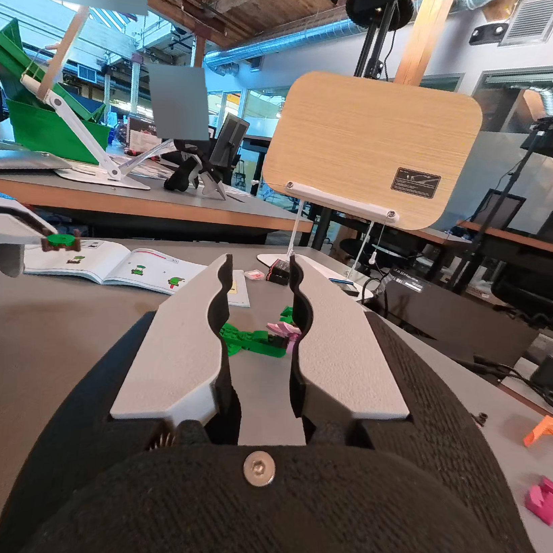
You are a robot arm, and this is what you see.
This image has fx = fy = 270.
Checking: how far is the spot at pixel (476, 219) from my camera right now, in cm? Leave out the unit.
213.2
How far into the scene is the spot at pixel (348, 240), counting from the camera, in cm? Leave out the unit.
245.8
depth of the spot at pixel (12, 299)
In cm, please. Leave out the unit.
26.4
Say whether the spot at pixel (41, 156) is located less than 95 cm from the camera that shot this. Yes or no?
Yes
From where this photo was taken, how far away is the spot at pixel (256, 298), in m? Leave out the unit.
0.422
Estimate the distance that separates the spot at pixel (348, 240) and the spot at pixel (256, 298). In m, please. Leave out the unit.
2.168
